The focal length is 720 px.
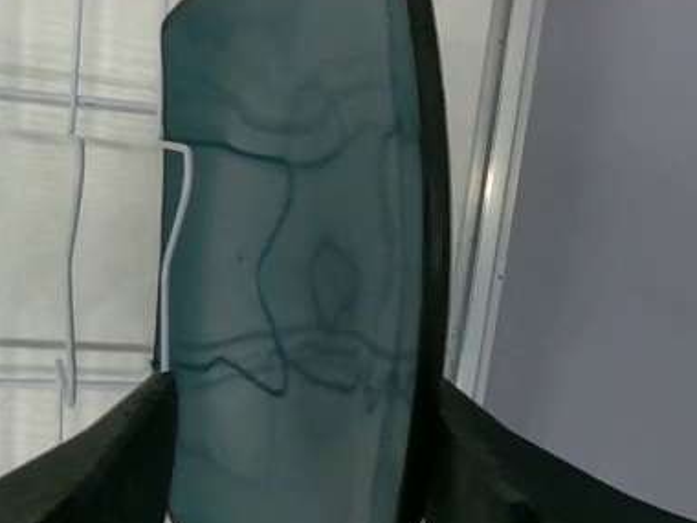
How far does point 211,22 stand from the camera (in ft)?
0.66

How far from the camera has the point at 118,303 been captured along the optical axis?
290 millimetres

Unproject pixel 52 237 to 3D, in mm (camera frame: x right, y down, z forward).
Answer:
(-118, -10, 280)

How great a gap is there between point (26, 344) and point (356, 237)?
0.673 ft

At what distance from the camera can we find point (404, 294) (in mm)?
118

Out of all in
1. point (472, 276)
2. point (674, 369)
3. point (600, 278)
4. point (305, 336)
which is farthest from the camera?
point (472, 276)

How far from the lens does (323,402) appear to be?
0.14 metres

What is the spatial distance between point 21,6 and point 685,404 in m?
0.28

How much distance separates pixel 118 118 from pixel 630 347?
0.22 m

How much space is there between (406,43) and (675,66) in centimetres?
20.0

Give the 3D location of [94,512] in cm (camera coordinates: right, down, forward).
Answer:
(-3.0, 2.9, 8.1)

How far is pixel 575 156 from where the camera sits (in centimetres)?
33.1

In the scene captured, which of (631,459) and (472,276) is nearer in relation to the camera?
(631,459)

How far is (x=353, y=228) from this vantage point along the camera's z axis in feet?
0.43

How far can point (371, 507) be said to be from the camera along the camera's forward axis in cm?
12.2

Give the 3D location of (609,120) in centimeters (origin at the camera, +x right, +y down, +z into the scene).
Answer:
(10.9, -5.9, 31.1)

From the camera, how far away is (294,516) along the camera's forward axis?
0.482ft

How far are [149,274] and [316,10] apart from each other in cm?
17.5

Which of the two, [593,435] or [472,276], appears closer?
[593,435]

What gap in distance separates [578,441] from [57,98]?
10.05 inches

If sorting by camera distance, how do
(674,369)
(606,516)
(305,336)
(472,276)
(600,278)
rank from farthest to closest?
1. (472,276)
2. (600,278)
3. (674,369)
4. (305,336)
5. (606,516)

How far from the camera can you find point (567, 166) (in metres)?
0.34

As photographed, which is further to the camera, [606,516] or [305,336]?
[305,336]
